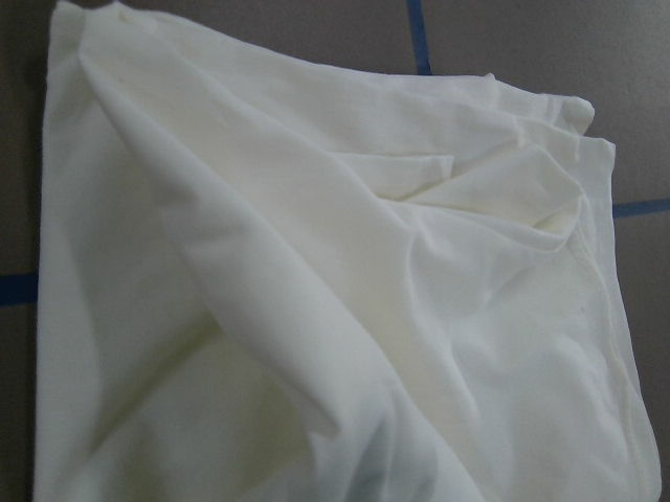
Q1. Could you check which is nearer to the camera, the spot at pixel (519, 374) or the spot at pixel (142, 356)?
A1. It's the spot at pixel (142, 356).

